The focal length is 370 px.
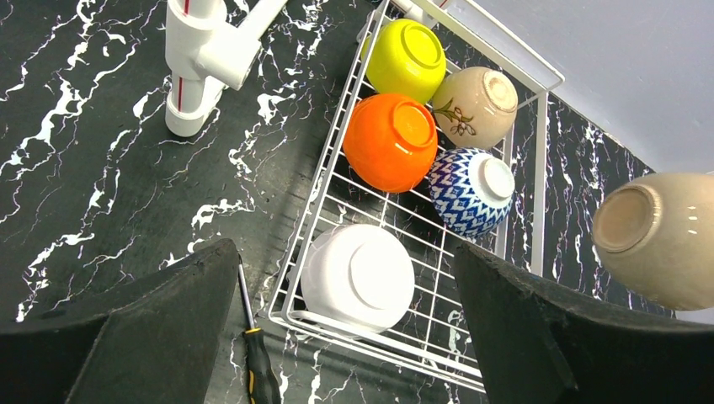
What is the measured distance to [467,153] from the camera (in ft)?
1.40

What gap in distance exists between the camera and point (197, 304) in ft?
0.36

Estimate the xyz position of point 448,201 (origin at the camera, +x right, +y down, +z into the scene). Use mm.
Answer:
(113, -5, 419)

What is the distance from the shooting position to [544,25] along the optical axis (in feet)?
2.08

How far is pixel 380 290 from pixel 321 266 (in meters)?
0.06

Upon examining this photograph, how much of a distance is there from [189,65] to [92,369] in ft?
0.77

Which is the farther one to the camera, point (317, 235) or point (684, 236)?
point (317, 235)

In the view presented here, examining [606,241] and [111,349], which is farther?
[606,241]

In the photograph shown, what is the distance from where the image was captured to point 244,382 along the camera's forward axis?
33.0 centimetres

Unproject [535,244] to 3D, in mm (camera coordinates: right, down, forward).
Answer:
(209, 44, 410)

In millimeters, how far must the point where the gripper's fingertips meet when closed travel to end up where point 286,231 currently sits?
248

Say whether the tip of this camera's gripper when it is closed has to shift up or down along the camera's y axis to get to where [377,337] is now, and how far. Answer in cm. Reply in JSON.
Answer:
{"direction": "down", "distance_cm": 9.3}

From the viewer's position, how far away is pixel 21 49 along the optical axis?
32.3cm

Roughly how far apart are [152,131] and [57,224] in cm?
11.5

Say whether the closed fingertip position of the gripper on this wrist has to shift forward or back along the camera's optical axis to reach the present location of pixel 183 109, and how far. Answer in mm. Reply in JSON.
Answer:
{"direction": "forward", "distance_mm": 166}

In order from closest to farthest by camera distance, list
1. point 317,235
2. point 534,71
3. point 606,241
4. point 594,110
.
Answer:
point 606,241
point 317,235
point 534,71
point 594,110

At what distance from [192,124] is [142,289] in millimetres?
281

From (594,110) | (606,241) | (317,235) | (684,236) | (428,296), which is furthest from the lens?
(594,110)

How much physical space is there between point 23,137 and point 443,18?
1.598 ft

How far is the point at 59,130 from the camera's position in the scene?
31.8 centimetres

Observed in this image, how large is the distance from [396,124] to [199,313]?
11.45 inches

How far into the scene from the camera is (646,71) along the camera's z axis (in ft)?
2.16

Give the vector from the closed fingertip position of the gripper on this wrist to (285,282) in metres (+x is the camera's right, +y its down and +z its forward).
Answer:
(-0.064, 0.061, 0.224)

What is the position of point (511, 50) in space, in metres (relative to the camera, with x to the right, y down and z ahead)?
(0.304, -0.292, 0.680)

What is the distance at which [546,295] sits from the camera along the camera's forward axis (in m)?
0.09

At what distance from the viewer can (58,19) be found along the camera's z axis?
1.127 ft

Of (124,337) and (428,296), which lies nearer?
(124,337)
